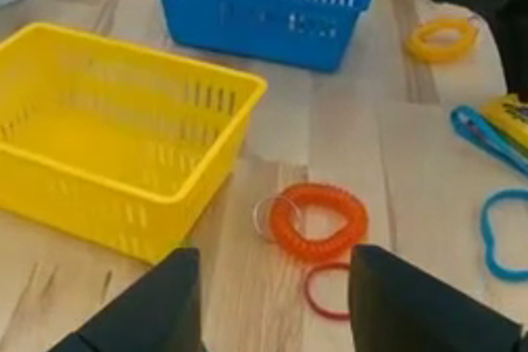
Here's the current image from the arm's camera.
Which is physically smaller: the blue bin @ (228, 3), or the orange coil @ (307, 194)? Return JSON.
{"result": "orange coil"}
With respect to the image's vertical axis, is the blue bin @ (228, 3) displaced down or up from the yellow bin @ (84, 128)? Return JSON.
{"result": "up"}
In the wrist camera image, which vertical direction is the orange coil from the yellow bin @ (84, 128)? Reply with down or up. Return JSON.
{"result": "down"}
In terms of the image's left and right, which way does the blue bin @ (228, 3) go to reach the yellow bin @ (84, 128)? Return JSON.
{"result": "left"}
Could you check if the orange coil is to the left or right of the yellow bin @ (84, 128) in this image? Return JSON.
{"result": "right"}
